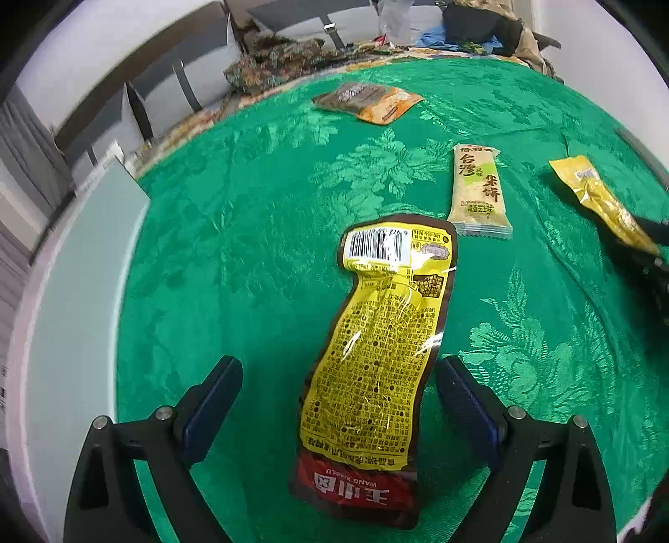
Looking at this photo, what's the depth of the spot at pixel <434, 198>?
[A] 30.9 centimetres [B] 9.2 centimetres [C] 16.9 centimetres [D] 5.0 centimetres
[C] 16.9 centimetres
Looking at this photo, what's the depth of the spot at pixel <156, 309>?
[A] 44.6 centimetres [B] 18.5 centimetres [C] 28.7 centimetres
[B] 18.5 centimetres
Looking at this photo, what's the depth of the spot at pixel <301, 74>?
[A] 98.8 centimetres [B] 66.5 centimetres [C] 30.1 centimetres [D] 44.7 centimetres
[B] 66.5 centimetres
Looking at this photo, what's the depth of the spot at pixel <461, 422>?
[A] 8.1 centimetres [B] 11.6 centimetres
[A] 8.1 centimetres
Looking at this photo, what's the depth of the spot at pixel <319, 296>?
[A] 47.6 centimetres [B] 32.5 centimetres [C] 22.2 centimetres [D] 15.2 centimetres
[D] 15.2 centimetres
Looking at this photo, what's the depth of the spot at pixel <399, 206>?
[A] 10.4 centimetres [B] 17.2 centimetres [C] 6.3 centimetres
[B] 17.2 centimetres
